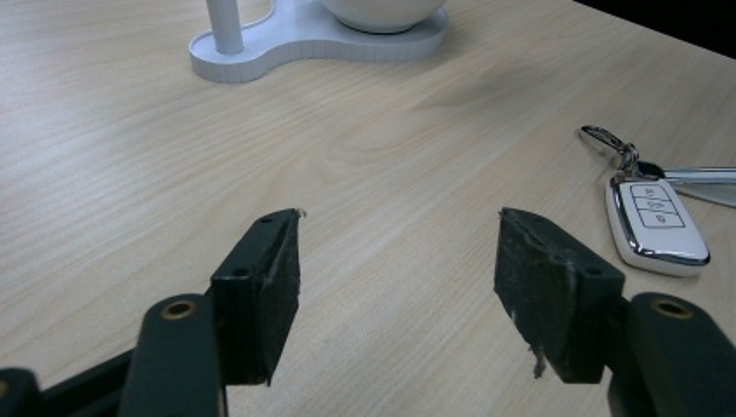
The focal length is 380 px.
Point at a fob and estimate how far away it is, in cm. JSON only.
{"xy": [660, 244], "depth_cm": 19.0}
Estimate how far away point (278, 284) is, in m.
0.082
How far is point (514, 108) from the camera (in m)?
0.291
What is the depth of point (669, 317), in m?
0.062
